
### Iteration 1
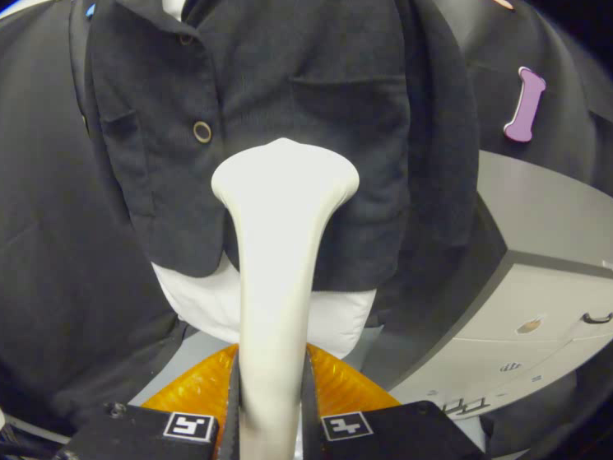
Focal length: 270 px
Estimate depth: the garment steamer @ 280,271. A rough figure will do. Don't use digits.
Thirteen centimetres
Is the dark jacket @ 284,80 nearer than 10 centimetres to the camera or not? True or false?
False
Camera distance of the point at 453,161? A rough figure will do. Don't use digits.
Twenty-two centimetres

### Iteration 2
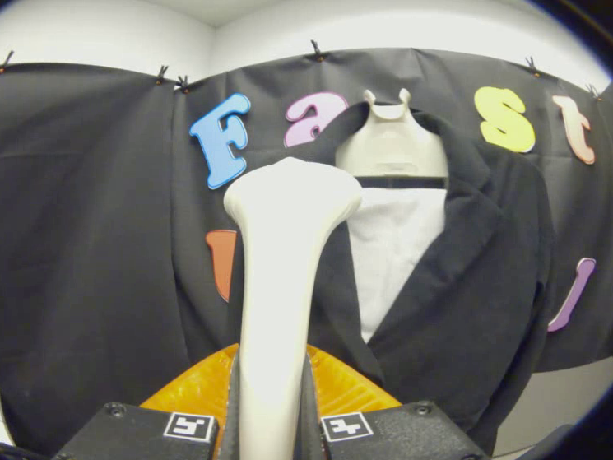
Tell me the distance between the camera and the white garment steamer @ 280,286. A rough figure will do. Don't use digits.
Twelve centimetres
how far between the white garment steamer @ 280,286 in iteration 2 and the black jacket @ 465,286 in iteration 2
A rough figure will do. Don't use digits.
Twenty centimetres

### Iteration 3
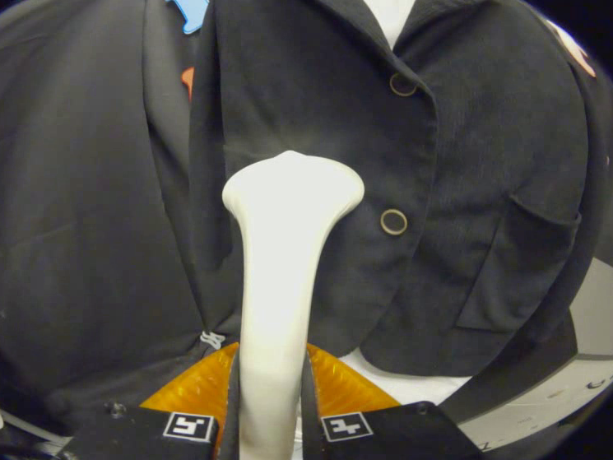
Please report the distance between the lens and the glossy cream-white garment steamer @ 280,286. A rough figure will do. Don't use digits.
Twelve centimetres
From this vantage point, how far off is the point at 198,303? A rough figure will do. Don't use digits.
One hundred ten centimetres
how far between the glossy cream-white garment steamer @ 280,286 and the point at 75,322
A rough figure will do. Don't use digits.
One hundred seven centimetres
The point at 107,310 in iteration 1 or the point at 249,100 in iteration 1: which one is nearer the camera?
The point at 249,100 in iteration 1

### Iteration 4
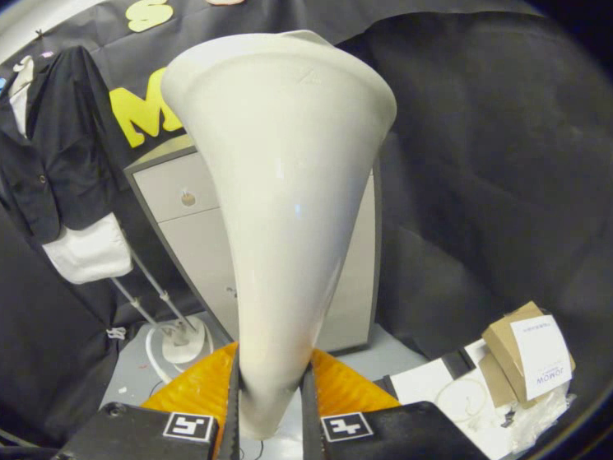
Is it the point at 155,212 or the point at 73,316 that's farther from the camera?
The point at 73,316
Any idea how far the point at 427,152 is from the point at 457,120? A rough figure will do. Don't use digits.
Fifteen centimetres
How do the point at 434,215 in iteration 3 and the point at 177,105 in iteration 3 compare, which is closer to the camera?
The point at 434,215 in iteration 3
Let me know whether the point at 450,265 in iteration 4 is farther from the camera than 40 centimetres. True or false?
True
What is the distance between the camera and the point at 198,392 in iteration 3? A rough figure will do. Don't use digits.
Eight centimetres
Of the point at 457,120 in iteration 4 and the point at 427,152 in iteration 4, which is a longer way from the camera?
The point at 427,152 in iteration 4
